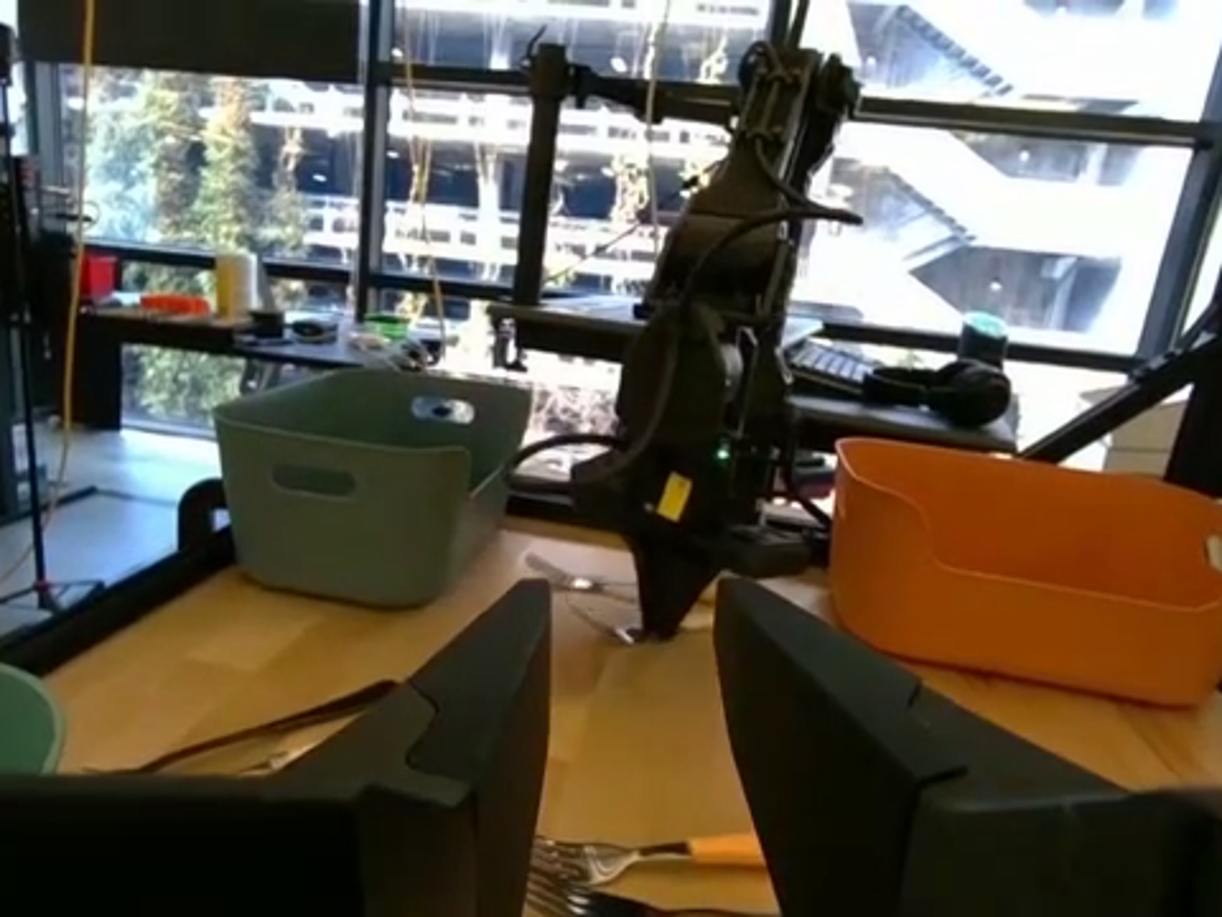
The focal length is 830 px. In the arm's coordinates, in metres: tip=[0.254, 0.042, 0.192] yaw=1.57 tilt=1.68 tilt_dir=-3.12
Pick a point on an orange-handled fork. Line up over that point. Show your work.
Orange-handled fork: at (589, 864)
Where the gripper would land: below the image
Offset right in the image ~ 0.026 m
Offset up in the image ~ 0.199 m
Image right, in the arm's axes = (cos(yaw), sin(yaw)) = (cos(1.57), sin(1.57)) = (0.001, 1.000)
Image up, in the arm's axes = (-sin(yaw), cos(yaw)) = (-1.000, 0.001)
Move = offset right * image right + offset up * image up = 0.026 * (0.001, 1.000) + 0.199 * (-1.000, 0.001) = (-0.199, 0.026) m
Goal = tip + move = (0.254, 0.042) + (-0.199, 0.026) = (0.055, 0.068) m
Distance to move = sqrt((-0.199)**2 + 0.026**2) = 0.201 m
Already lined up (within 0.02 m)? 0.201 >= 0.02, so no
